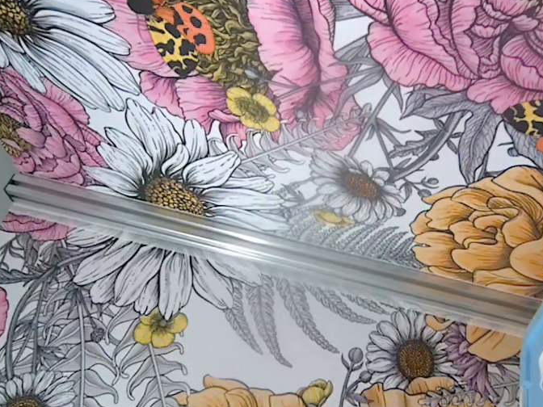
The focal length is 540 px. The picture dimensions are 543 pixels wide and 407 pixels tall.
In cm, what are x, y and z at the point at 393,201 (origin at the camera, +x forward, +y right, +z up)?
(63.9, 15.0, 0.0)

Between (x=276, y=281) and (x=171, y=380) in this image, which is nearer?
(x=171, y=380)

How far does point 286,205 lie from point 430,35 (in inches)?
12.72

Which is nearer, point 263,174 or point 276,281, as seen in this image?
point 263,174

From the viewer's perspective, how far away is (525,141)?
50.1 centimetres

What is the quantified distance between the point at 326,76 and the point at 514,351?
448 mm

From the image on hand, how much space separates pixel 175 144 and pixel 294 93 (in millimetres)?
198

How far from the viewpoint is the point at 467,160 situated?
548 mm

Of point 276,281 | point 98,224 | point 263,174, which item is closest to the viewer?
point 263,174

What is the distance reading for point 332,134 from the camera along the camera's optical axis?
1.927 ft

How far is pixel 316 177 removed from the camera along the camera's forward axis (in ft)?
2.16

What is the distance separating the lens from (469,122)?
19.95 inches

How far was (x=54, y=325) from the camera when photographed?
79.0cm

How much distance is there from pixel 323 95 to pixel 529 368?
1.184 feet

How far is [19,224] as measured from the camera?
2.890 ft

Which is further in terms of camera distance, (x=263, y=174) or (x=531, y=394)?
(x=263, y=174)

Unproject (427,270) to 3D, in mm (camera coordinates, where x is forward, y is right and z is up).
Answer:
(730, 221, -89)

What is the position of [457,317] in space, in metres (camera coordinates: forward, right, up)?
(0.728, 0.266, -0.152)

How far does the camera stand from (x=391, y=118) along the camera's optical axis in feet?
1.77

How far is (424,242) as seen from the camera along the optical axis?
684 mm

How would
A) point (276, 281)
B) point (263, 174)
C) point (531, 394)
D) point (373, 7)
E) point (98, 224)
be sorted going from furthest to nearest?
1. point (98, 224)
2. point (276, 281)
3. point (263, 174)
4. point (531, 394)
5. point (373, 7)

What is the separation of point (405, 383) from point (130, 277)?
16.26 inches

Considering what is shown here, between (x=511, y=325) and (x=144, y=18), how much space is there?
575mm
